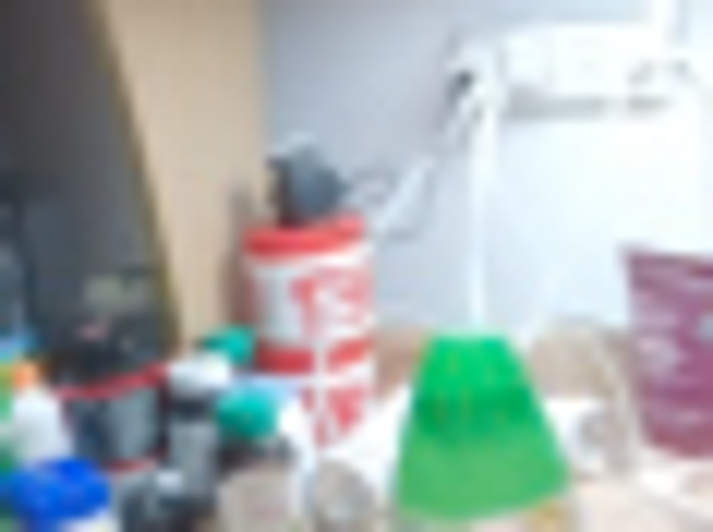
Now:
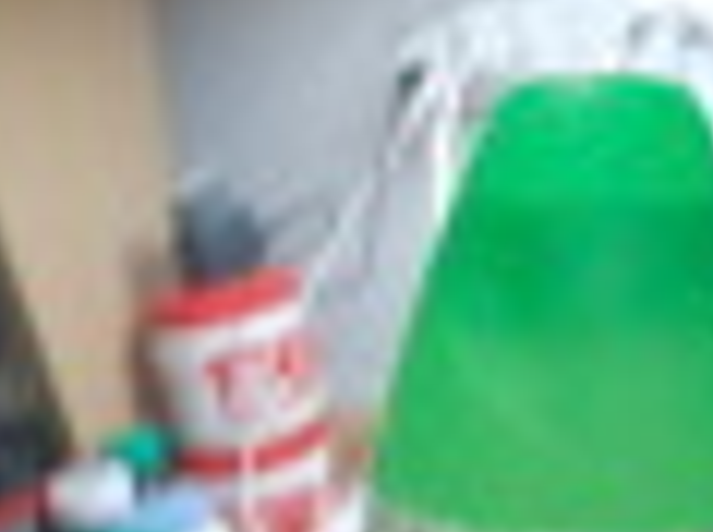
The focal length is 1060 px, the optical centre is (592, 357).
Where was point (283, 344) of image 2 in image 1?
[352, 275]
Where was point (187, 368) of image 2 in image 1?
[276, 287]
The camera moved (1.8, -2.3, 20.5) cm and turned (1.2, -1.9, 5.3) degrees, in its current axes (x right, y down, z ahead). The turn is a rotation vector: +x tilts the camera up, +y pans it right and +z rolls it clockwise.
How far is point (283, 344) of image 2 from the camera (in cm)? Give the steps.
In image 1: (352, 275)
Lens distortion: too large to triangulate
Depth by eye ≈ 60.1 cm
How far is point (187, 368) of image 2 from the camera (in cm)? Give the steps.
In image 1: (276, 287)
Lens distortion: too large to triangulate
Depth by eye ≈ 58.4 cm
